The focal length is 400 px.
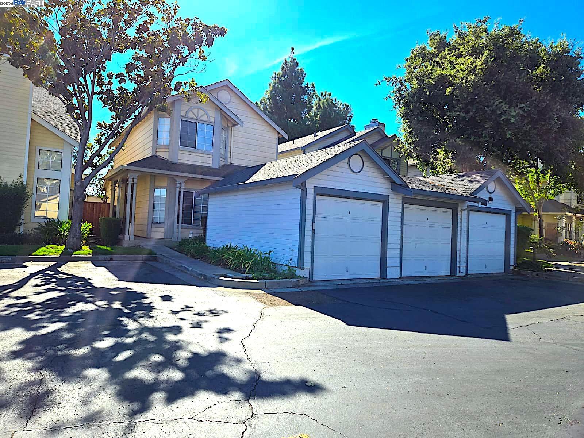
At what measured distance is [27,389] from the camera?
12.1ft

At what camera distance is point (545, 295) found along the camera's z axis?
1128 centimetres

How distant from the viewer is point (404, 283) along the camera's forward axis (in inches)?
473

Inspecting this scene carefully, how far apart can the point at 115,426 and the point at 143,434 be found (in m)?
0.27

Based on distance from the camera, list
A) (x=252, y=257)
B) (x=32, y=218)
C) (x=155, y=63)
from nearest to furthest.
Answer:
1. (x=252, y=257)
2. (x=155, y=63)
3. (x=32, y=218)

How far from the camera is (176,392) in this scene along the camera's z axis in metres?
3.77

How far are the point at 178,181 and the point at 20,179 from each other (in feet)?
20.6

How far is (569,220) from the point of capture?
3197 cm

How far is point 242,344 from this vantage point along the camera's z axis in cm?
538

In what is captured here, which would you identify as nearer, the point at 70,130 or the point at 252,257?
the point at 252,257

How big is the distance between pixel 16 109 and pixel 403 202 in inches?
645

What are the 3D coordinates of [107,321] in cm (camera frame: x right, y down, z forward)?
(-283, 157, 611)

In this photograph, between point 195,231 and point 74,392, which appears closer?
point 74,392

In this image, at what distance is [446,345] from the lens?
5.79 m

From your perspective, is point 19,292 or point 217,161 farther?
point 217,161

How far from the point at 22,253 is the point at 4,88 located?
8486 mm

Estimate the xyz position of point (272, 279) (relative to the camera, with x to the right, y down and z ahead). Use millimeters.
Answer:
(-523, 1578, 10492)

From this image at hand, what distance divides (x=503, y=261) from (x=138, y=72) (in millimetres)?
16584

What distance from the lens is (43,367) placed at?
4.22 metres

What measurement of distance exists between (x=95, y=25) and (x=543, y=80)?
20.4 m

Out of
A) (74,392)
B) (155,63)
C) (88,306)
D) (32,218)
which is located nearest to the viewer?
(74,392)

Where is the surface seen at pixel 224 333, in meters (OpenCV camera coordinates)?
(-0.99, 1.67, 5.85)

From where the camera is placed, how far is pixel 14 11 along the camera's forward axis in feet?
37.9
